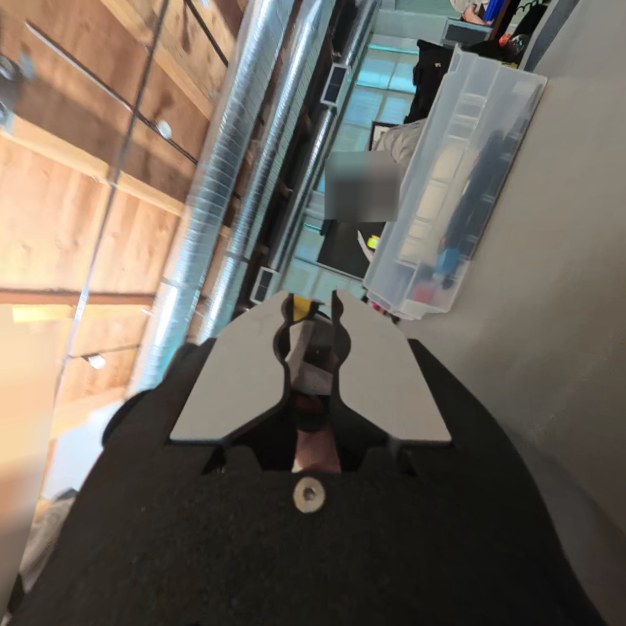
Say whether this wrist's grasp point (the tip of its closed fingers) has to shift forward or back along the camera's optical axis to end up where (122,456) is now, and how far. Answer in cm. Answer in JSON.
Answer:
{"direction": "back", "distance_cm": 8.5}

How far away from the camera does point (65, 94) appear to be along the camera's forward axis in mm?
1977

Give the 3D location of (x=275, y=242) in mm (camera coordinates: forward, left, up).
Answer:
(4968, 700, 1341)

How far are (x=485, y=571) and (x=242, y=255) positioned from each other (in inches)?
153.11

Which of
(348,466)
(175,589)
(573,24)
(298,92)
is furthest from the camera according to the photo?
(298,92)

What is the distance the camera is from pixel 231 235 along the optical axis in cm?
360.5

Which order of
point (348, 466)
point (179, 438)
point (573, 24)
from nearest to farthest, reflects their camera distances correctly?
point (179, 438) < point (348, 466) < point (573, 24)

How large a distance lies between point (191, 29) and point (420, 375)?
405.8 centimetres

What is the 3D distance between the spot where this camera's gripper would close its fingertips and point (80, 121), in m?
3.127

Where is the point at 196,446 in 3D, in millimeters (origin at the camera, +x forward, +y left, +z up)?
(61, 27, -31)

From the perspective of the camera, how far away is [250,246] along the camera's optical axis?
3.785m

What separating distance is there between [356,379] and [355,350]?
1.3 cm

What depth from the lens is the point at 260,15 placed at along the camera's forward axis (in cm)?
268.1

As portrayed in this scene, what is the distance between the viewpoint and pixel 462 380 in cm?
19.7

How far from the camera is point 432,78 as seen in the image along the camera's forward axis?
3.780ft

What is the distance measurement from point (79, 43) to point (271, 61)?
1819 millimetres

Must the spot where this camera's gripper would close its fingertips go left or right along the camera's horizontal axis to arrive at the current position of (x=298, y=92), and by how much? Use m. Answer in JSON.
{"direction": "left", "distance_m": 0.189}

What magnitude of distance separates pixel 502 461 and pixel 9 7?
2.455 meters

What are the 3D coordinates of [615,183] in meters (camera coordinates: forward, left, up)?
(0.120, -0.138, 0.059)

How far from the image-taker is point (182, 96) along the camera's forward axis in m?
2.823

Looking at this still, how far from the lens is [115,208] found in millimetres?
2614

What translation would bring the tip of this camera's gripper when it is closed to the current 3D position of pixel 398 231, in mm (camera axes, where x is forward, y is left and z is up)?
(158, -99, 83)

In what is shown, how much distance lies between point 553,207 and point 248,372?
0.692 ft

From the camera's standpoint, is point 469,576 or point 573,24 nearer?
point 469,576

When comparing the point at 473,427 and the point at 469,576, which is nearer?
the point at 469,576

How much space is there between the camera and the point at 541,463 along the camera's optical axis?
101 mm
